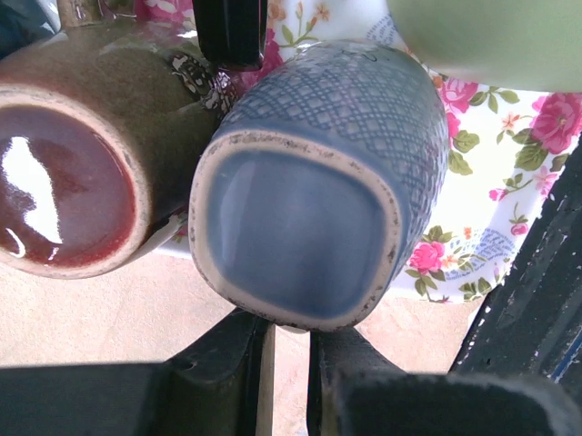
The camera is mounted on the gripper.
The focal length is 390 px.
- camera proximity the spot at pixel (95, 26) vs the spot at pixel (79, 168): spot at pixel (79, 168)
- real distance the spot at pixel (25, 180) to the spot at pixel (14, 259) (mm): 19
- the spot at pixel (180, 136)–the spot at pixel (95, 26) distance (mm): 42
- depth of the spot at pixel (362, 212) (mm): 76
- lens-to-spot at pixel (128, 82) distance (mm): 87
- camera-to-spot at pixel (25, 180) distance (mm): 79
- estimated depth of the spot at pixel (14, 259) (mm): 86
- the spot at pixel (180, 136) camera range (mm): 94
